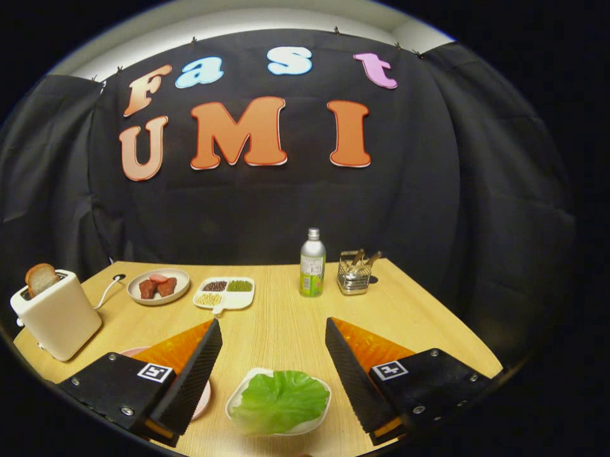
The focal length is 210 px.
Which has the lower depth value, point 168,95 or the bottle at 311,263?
bottle at 311,263
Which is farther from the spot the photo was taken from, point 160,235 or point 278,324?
point 160,235
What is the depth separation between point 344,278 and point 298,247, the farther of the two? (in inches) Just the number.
11.7
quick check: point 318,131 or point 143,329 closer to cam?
point 143,329
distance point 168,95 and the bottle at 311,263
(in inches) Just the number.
39.1
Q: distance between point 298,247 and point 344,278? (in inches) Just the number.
12.9
